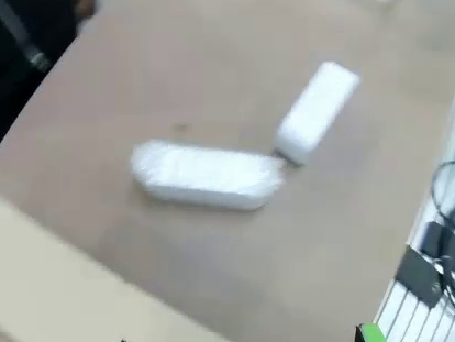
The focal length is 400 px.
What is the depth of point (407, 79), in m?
0.564
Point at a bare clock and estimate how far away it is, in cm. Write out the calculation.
Position in the image: (318, 112)
Edge pixels: (297, 99), (331, 122)
Span in pixels = sqrt((331 - 297)^2 + (122 - 99)^2) = 41 px
Physical span: about 5.1 cm
Distance from the camera = focal length * physical span / span in pixels = 400 * 5.1 / 41 = 49.8 cm
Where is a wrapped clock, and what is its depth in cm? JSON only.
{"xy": [206, 176], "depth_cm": 45.0}
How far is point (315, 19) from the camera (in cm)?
57.8
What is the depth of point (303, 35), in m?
0.571
